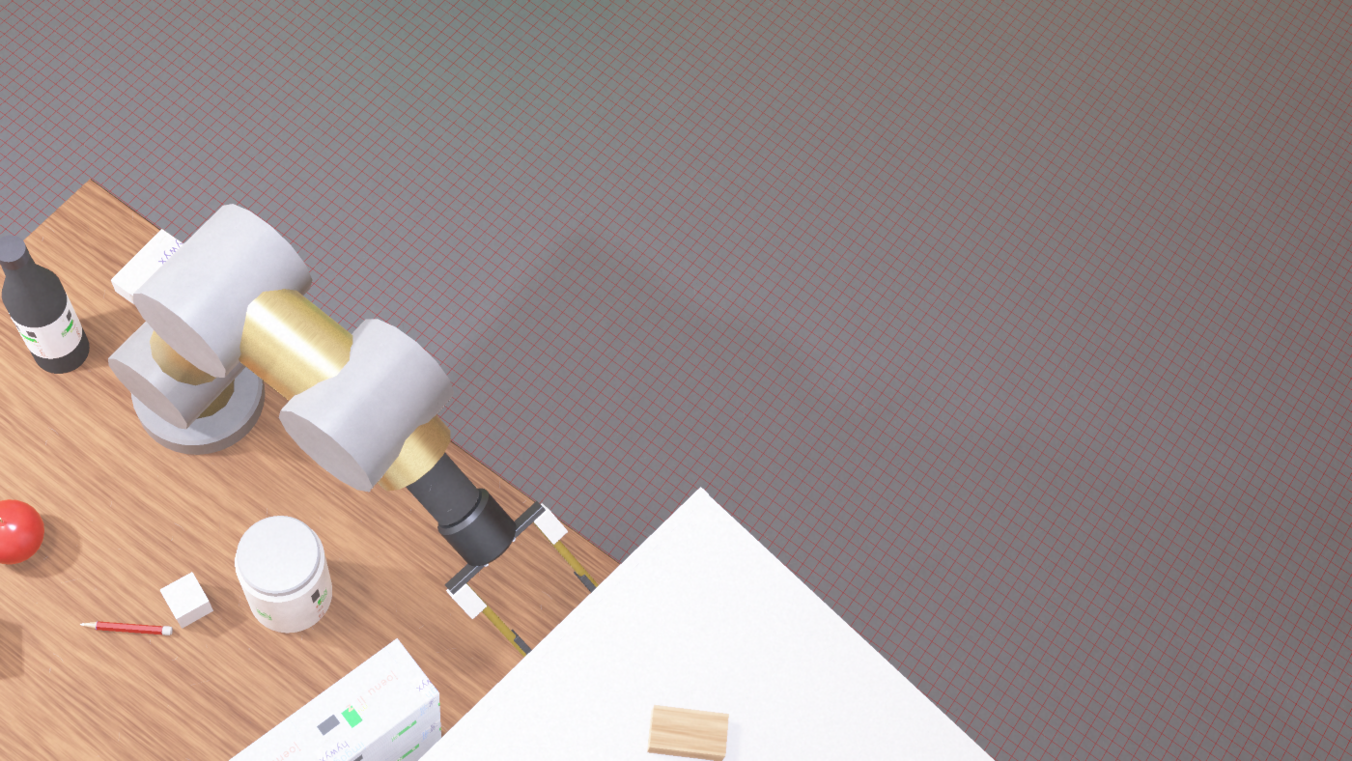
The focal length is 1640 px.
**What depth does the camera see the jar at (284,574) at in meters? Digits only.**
1.60

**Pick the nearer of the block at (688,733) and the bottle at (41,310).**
block

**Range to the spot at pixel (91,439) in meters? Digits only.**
1.78

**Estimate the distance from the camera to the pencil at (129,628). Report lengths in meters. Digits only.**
1.69

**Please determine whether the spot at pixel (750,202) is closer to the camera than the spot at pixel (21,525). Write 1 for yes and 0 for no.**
0

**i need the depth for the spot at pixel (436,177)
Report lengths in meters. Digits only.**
3.01

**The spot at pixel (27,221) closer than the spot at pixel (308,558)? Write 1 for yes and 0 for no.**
0

